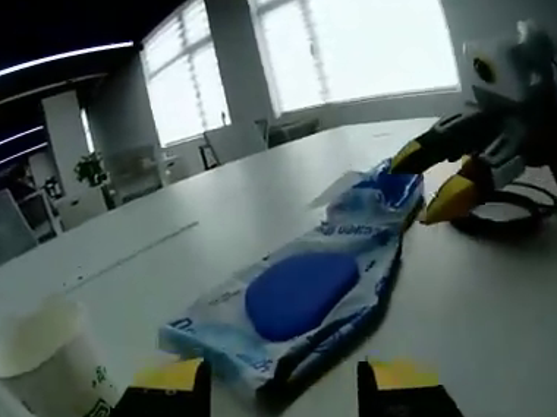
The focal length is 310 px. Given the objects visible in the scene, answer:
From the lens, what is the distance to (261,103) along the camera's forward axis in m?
3.056

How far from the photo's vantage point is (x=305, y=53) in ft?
8.509

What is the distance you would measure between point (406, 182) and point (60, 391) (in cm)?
41.9

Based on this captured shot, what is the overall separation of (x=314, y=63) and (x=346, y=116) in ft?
1.899

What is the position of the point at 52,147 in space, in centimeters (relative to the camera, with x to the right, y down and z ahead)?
(-406.1, -112.9, 440.5)

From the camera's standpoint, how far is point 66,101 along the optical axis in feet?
15.333

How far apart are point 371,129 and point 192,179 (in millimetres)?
838

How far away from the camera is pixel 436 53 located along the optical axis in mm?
1866

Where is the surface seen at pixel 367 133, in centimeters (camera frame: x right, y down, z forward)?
(36.9, -31.6, 124.3)

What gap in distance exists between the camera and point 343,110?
2.536 meters

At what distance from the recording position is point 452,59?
5.919 feet

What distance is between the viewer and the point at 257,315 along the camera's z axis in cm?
22.0

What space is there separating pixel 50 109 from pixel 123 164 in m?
3.692

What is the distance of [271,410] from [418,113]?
2.377m

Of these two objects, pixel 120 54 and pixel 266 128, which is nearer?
pixel 266 128

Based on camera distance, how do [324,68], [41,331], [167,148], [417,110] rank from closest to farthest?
[41,331] → [417,110] → [324,68] → [167,148]

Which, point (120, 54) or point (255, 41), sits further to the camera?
point (120, 54)

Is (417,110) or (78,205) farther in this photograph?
(78,205)

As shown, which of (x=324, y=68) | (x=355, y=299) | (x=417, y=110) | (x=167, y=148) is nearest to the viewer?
(x=355, y=299)

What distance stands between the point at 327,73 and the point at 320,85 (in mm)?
131

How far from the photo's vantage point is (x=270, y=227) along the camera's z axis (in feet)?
1.452

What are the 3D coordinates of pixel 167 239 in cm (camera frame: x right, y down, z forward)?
(-18.8, 5.1, 50.3)

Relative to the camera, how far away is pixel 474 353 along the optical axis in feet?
0.483
